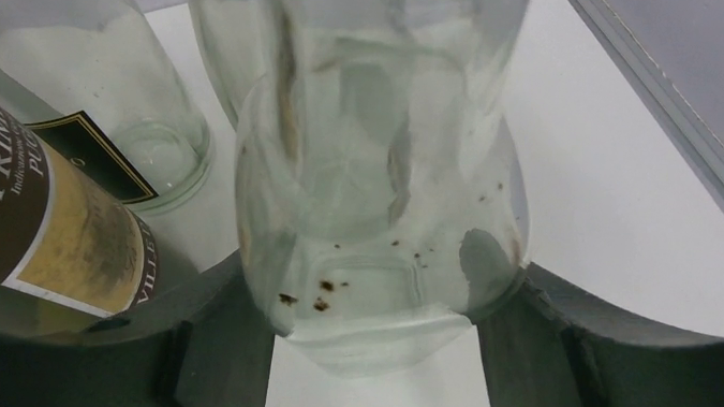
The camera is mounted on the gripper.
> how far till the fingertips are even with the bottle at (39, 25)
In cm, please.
6.1 cm.
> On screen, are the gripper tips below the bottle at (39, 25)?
Yes.
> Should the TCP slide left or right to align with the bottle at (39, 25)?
Left.
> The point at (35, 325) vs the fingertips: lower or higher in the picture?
Lower.
